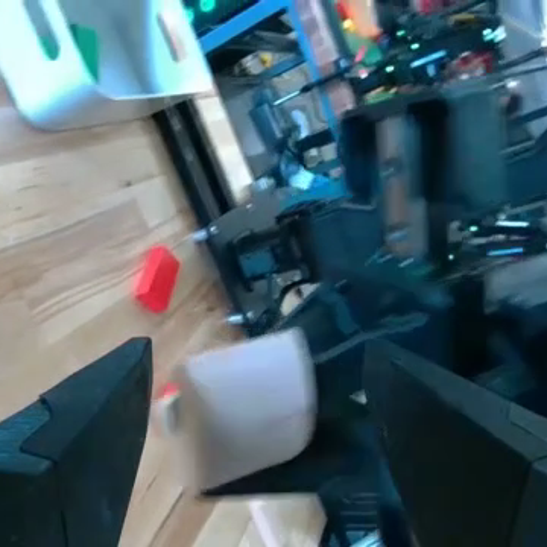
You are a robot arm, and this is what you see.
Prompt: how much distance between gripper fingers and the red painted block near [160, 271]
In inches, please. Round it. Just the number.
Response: 15

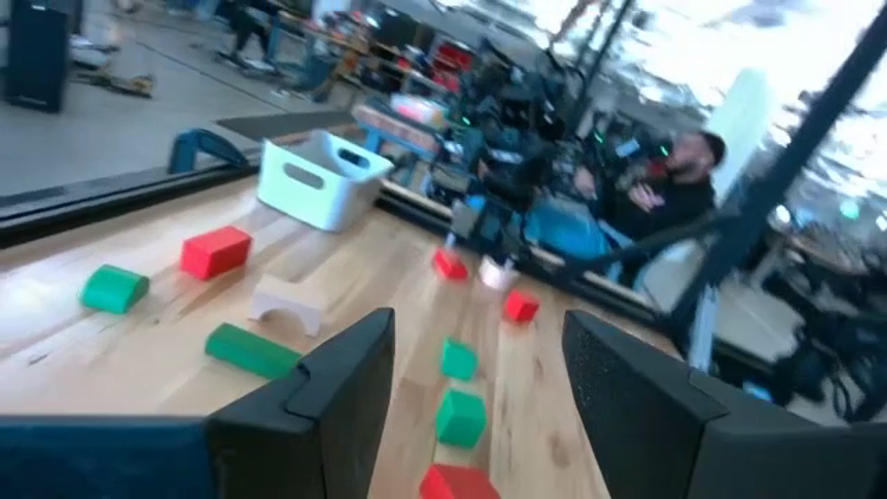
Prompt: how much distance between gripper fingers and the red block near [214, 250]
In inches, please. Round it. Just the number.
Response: 15

